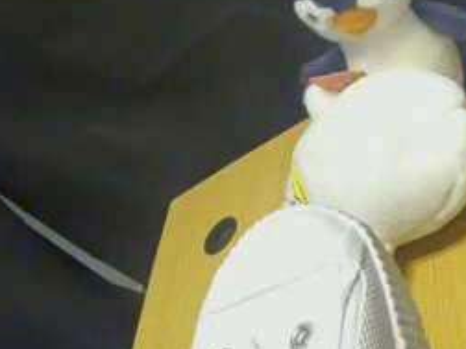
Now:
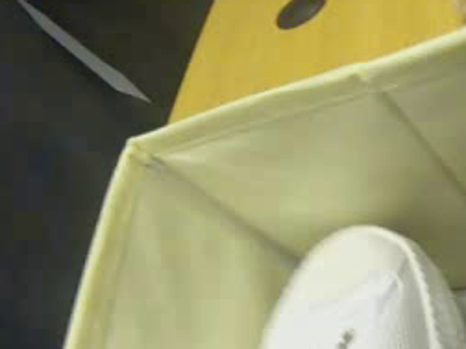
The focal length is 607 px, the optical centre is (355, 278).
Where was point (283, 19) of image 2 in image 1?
[208, 245]
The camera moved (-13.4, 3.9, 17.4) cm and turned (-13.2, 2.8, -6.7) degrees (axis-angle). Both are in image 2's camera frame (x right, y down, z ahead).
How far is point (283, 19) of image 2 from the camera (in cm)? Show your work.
Same point in image 1: (208, 245)
Lens distortion: too large to triangulate
Depth ≈ 53.9 cm
